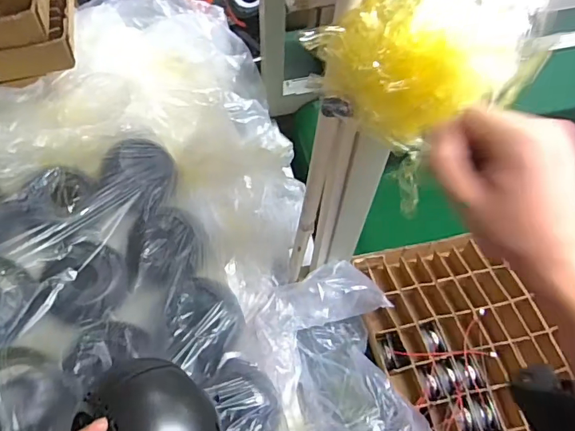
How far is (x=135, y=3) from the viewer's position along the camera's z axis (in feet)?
3.090

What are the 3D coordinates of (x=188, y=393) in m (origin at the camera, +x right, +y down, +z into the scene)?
(-0.080, 0.142, 0.348)

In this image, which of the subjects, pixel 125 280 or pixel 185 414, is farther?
pixel 125 280

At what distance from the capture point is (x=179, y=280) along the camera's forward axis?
2.129 feet

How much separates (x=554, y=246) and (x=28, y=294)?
0.608 meters

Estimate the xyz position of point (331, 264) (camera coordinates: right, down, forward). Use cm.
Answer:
(6.1, 7.5, 68.3)

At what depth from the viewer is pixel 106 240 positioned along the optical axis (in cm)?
65.1

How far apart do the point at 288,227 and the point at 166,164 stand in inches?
9.15

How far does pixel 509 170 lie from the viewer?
27.1 centimetres

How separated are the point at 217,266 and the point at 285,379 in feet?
0.635

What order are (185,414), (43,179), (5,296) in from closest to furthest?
(185,414) → (5,296) → (43,179)

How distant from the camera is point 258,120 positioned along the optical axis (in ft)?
2.844

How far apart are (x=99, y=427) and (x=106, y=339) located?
299mm

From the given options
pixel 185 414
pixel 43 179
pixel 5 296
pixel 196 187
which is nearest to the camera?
pixel 185 414

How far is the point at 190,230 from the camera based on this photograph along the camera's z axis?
691 mm

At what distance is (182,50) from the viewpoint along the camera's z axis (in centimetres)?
87.7

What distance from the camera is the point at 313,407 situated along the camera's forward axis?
0.647 meters

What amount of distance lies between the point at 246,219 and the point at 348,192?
0.243 m

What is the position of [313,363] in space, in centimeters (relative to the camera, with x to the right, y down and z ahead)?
(3.4, 22.4, 67.8)

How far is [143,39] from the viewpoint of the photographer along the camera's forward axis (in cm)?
88.4

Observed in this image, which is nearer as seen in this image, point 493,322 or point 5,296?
point 5,296

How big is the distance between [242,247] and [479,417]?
1.348 ft
